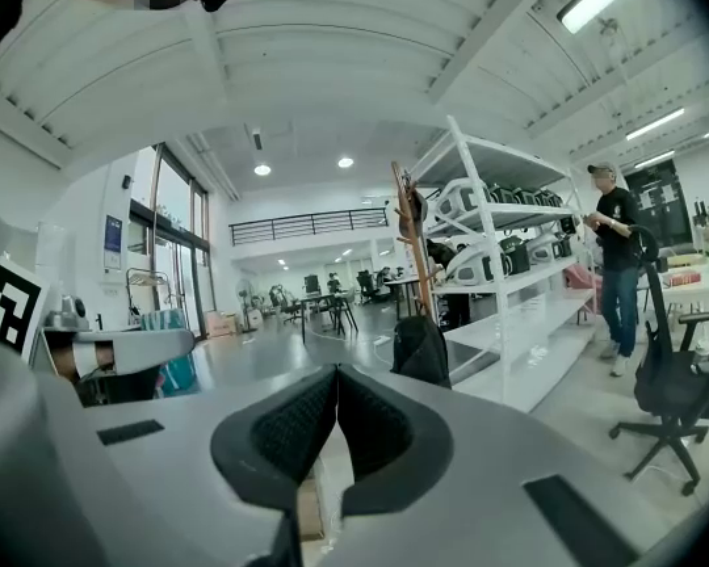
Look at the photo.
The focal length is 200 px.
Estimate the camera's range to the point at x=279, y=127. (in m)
3.54 m.
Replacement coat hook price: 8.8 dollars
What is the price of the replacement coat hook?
8.8 dollars
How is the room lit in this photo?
Brightly, by windows and ceiling lights
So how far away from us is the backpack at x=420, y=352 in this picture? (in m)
0.74 m.
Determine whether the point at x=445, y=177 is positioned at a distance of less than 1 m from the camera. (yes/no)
No.
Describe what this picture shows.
A wide-angle view from a gripper shows a bright white workspace with metal shelves, desks, office chairs and a person in a cap standing on the right.
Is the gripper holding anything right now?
No, its jaws don't appear to be holding anything.
